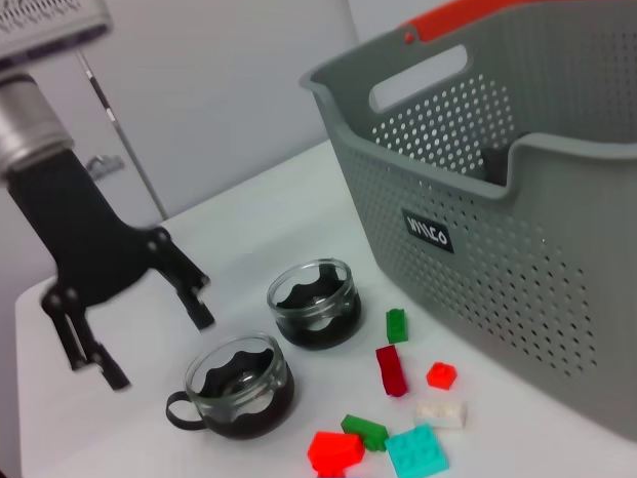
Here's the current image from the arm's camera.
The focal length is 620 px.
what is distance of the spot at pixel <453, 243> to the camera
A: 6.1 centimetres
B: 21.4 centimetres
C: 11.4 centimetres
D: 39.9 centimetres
D
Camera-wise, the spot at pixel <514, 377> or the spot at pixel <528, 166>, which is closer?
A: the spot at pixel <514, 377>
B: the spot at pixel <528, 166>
B
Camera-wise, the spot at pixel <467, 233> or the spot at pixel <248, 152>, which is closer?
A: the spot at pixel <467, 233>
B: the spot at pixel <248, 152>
A
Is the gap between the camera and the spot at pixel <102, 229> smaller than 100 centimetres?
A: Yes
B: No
A
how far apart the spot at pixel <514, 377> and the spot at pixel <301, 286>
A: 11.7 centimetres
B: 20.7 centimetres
B
